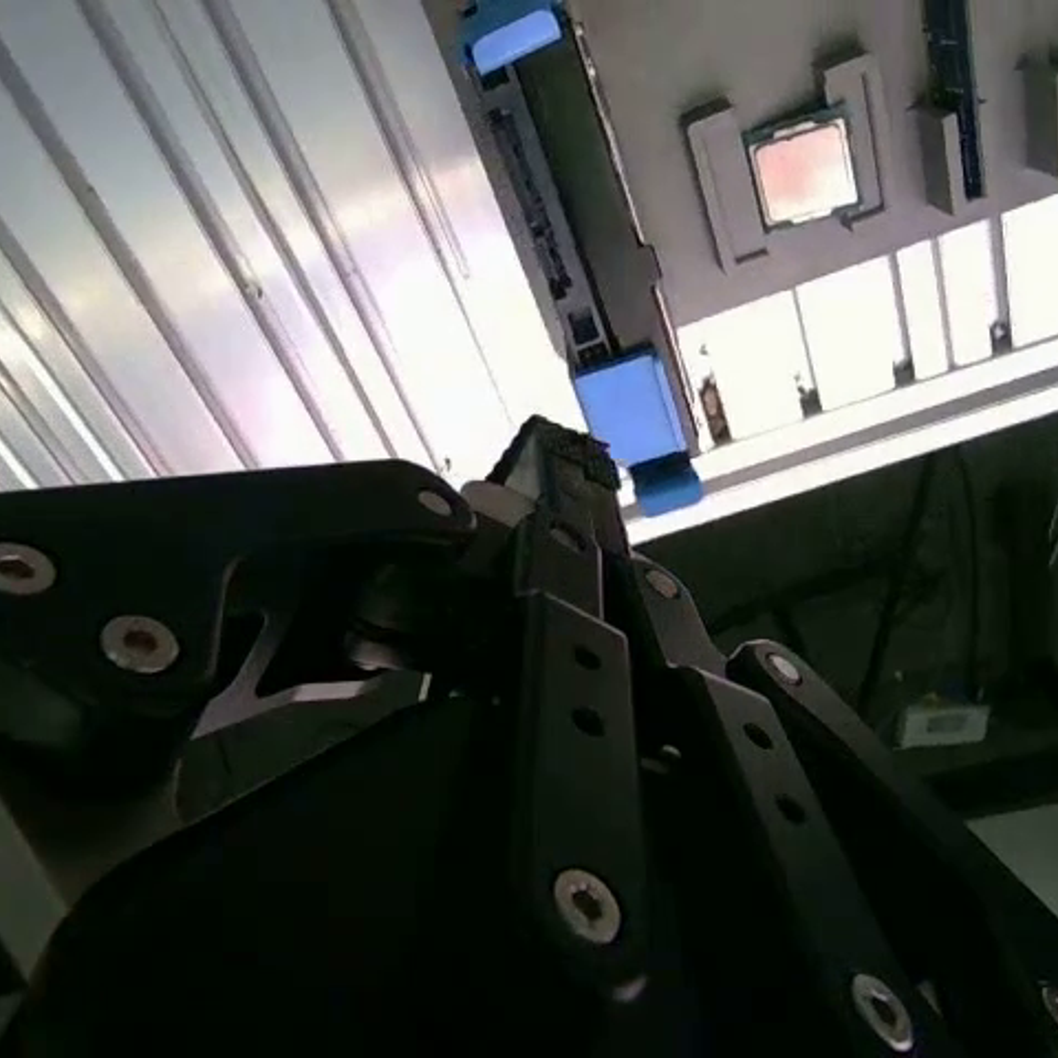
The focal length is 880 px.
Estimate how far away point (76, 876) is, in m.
0.067
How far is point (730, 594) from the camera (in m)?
1.431
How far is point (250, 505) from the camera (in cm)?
9.8
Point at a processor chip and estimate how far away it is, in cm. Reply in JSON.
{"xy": [801, 164], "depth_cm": 30.5}
